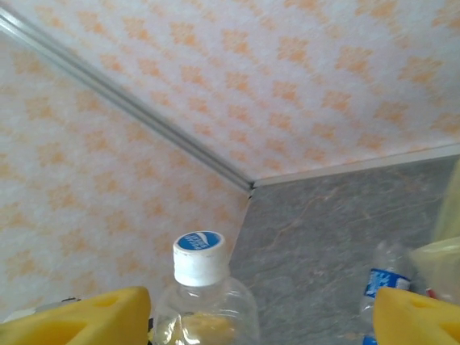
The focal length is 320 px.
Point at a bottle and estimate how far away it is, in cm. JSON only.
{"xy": [205, 331], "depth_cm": 17.0}
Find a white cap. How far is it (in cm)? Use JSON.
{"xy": [202, 254], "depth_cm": 16.9}
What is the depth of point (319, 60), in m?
0.491
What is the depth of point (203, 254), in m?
0.169
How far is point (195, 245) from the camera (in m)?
0.176
